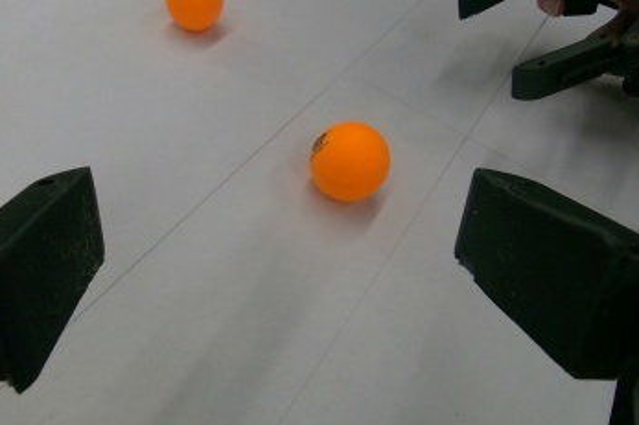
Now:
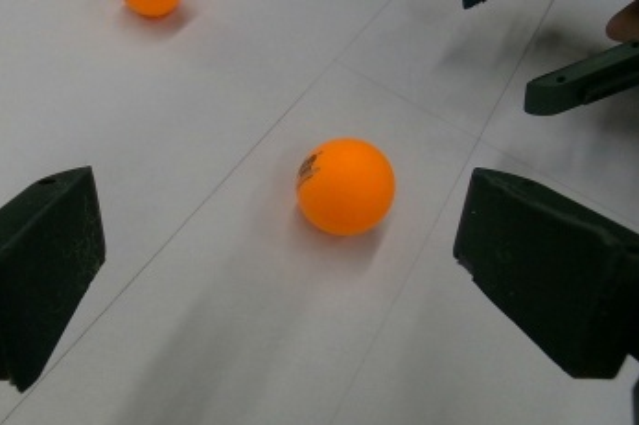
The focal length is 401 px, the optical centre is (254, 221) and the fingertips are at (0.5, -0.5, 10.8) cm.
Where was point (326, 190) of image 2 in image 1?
[334, 159]
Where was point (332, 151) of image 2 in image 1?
[339, 130]
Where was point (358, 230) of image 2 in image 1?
[358, 197]
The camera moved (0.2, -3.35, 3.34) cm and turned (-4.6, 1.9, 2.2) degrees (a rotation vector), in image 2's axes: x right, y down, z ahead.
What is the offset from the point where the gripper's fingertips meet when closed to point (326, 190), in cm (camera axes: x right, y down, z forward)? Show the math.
Same point in image 1: (334, 159)
Lens distortion: small
Corrected for the turn = (334, 159) rotated by (4.6, -1.9, -2.2) degrees = (318, 123)
Parallax in y = 123 - 190 = -67 px
Pixels from centre = 123 - 221 = -98 px
Depth = (focal length · move down - pixels from centre · move ahead) / parallax = (401 · (-3.35) - (-98) · 3.34) / (-67) = (-1343.35 - (-327.32)) / (-67) = -1016.03 / (-67) = 15.2 cm
Right of the camera = (x - centre x) · depth / focal length = (326 - 254) · 15.2 / 401 = 2.7 cm
Down from the camera = (y - centre y) · depth / focal length = (190 - 221) · 15.2 / 401 = -1.2 cm
Offset = (right, down, depth) - fingertips = (2.7, -1.2, 15.2) - (0.5, -0.5, 10.8) = (2.2, -0.7, 4.4) cm
If I closed now, would that point be between the fingertips? no
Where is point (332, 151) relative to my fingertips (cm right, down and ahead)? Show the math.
Same point in image 1: (339, 130)
Lens distortion: small
Corrected for the turn = (339, 130) rotated by (4.6, -1.9, -2.2) degrees = (323, 93)
Parallax in y = 93 - 151 = -58 px
Pixels from centre = 93 - 221 = -128 px
Depth = (focal length · move down - pixels from centre · move ahead) / parallax = (401 · (-3.35) - (-128) · 3.34) / (-58) = (-1343.35 - (-427.52)) / (-58) = -915.83 / (-58) = 15.8 cm
Right of the camera = (x - centre x) · depth / focal length = (332 - 254) · 15.8 / 401 = 3.1 cm
Down from the camera = (y - centre y) · depth / focal length = (151 - 221) · 15.8 / 401 = -2.8 cm
Offset = (right, down, depth) - fingertips = (3.1, -2.8, 15.8) - (0.5, -0.5, 10.8) = (2.6, -2.3, 5.0) cm
If I closed now, would that point be between the fingertips? no
